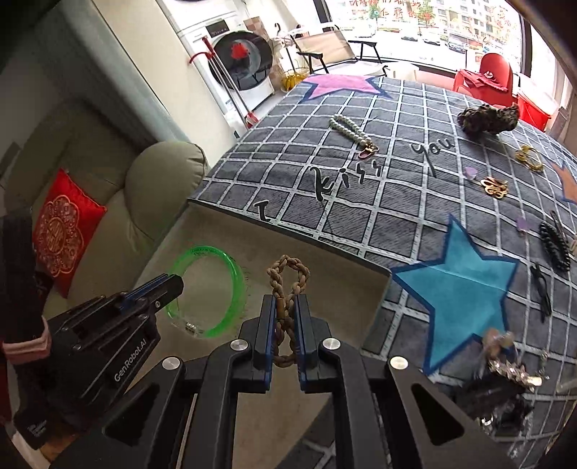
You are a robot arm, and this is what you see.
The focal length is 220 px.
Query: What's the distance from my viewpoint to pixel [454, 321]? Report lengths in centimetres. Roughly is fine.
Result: About 12 cm from the camera.
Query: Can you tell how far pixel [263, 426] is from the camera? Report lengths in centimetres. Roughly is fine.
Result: It's roughly 12 cm from the lens.
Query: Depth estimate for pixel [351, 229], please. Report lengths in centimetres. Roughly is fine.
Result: The depth is 18 cm.
